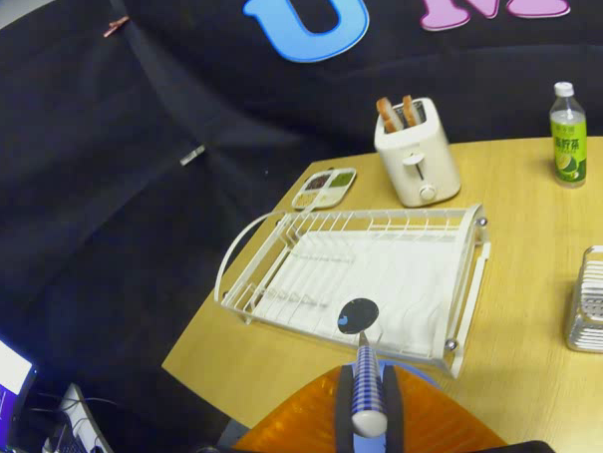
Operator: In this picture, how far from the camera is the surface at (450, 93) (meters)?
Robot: 0.659 m
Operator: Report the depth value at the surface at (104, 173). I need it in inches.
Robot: 34.4 in
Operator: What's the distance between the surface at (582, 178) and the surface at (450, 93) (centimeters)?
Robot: 39.7 cm
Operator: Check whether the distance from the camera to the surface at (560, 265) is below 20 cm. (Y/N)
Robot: N
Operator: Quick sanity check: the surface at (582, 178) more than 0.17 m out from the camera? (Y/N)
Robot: Y
